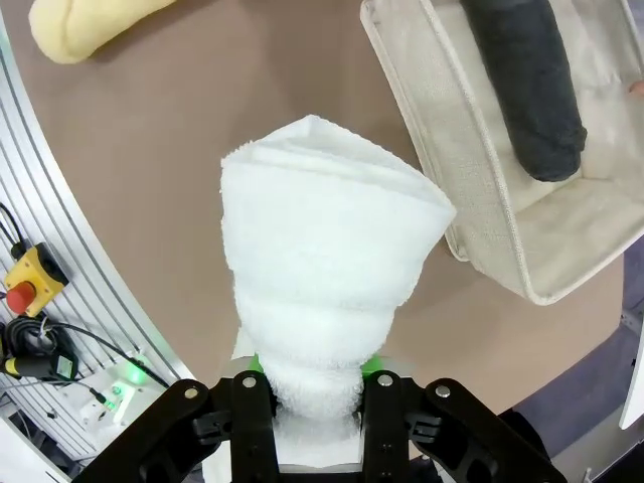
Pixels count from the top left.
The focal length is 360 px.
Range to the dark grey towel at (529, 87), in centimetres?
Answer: 25.9 centimetres
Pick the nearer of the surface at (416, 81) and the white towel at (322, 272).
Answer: the white towel at (322, 272)
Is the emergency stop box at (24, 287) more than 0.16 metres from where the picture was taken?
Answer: yep
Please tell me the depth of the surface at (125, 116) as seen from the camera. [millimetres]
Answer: 280 millimetres
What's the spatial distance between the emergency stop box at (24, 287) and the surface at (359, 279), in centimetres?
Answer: 51.1 centimetres
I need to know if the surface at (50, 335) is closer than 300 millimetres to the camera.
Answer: nope
